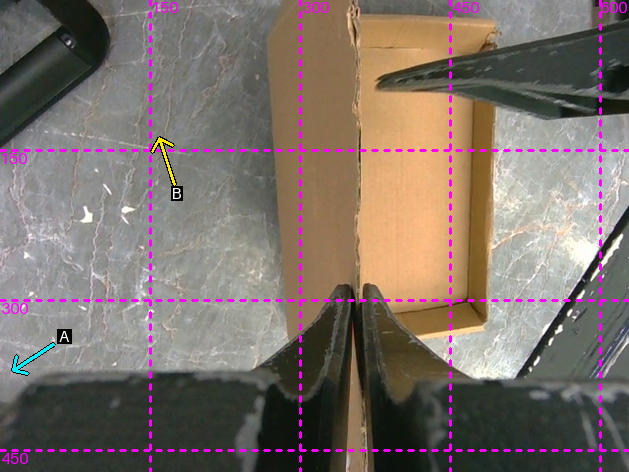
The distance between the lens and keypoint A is 31.2 cm.
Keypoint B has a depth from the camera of 28.6 cm.
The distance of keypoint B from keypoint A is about 18.9 cm.
